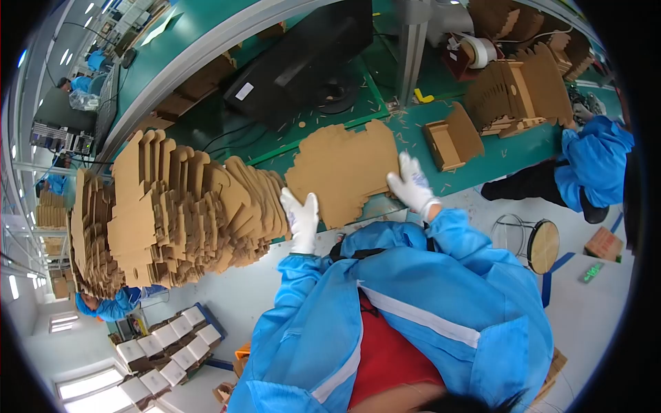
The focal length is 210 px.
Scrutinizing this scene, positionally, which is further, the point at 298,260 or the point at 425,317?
the point at 298,260

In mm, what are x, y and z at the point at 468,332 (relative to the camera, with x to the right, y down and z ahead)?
(143, 123, 132)

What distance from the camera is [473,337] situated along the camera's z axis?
0.416 feet

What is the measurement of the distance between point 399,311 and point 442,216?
264 mm

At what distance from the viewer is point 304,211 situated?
1.536ft

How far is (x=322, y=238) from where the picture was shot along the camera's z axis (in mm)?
1453

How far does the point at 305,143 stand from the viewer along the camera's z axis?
0.564 m

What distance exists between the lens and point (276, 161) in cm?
72.6

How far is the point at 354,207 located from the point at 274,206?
0.654 ft

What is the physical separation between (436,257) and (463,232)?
90 millimetres

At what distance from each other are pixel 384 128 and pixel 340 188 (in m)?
0.203

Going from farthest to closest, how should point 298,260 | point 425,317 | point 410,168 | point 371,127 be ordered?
point 371,127, point 410,168, point 298,260, point 425,317

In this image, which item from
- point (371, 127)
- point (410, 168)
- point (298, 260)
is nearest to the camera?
point (298, 260)

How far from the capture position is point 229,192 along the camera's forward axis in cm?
45.3

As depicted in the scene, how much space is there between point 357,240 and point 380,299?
27.1 cm

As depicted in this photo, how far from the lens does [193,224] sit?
1.078ft

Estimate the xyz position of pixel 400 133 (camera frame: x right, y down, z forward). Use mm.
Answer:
(261, -210, 601)

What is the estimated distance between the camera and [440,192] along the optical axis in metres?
0.559

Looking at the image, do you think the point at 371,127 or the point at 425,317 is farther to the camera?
the point at 371,127

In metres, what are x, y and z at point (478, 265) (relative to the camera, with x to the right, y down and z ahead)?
(0.256, 0.101, 0.251)

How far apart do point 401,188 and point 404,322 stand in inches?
12.80

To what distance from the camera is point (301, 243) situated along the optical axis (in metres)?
0.433
